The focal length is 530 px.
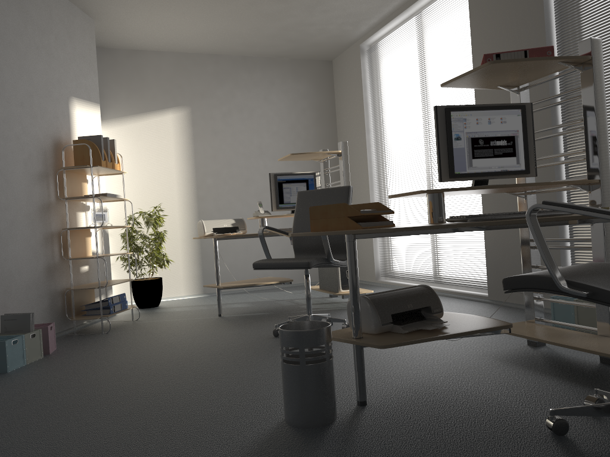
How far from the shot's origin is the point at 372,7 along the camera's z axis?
548cm

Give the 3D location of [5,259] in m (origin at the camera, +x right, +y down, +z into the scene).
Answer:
(-2.13, 0.22, 3.75)

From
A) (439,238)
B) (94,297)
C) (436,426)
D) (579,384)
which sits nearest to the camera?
(436,426)

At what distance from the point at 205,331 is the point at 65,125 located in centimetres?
224

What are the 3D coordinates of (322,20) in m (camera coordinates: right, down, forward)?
(0.19, -2.26, 5.74)

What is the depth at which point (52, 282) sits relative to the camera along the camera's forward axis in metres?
4.30

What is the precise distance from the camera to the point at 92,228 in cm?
476

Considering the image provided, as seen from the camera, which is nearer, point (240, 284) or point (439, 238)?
point (240, 284)

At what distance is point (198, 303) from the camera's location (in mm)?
5790

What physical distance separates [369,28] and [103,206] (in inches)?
139

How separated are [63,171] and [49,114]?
0.51m

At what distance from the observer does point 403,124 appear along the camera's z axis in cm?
578

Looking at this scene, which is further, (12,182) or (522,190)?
(12,182)

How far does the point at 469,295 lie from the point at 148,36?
4366 mm

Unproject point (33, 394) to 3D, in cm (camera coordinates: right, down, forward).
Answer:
(-138, 85, 269)

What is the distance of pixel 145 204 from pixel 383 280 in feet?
9.79

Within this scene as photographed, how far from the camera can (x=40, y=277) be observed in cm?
415

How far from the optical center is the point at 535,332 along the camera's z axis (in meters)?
2.70

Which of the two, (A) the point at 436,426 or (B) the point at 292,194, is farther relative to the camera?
(B) the point at 292,194

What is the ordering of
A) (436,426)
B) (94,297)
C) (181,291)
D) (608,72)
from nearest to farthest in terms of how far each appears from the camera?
1. (436,426)
2. (608,72)
3. (94,297)
4. (181,291)

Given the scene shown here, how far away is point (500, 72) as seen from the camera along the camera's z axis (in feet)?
8.62

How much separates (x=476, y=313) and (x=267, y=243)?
3.28 metres

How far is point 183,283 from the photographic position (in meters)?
6.38
